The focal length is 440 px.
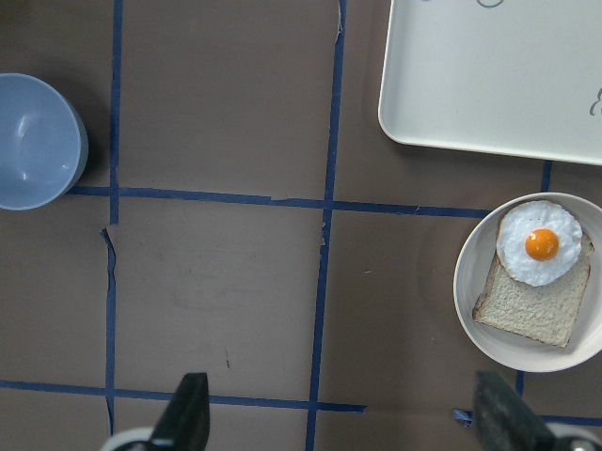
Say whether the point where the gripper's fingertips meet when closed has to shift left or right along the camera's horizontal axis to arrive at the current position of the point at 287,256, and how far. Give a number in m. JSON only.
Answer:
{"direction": "left", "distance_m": 0.031}

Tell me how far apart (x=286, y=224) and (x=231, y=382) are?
0.20 m

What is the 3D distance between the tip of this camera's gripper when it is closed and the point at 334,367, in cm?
36.6

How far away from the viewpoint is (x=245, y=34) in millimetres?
470

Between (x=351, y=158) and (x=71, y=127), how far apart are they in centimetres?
30.7

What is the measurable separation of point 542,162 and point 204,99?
1.243 feet

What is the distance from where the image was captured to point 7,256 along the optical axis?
49.6 centimetres

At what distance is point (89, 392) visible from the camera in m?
0.51

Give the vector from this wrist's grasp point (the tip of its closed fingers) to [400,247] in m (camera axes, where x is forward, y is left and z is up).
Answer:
(0.333, -0.097, 0.034)

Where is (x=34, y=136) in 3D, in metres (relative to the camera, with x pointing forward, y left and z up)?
(0.477, 0.295, 0.100)

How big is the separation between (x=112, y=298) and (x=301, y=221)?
0.23m

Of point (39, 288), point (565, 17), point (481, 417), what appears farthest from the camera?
point (39, 288)

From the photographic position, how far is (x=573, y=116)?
0.48 metres

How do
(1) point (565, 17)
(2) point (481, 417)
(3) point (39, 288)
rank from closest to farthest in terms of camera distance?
1. (2) point (481, 417)
2. (1) point (565, 17)
3. (3) point (39, 288)

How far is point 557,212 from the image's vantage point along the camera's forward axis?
0.47 meters

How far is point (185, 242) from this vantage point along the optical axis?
1.621ft

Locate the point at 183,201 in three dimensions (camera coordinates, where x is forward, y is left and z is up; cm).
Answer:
(48.9, 13.4, 2.9)

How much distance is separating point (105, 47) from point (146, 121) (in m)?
0.09

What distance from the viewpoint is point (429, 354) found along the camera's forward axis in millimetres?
507

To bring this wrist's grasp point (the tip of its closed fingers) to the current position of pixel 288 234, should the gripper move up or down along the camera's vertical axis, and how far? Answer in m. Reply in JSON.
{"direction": "up", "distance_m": 0.049}

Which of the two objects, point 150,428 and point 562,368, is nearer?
point 562,368

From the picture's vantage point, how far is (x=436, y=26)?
0.47 metres

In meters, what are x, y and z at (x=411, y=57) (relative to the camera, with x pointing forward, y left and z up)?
(0.470, -0.116, 0.183)

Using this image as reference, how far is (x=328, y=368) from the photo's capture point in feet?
1.67

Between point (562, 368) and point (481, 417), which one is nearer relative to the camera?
point (481, 417)

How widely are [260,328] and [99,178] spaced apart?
0.811 feet
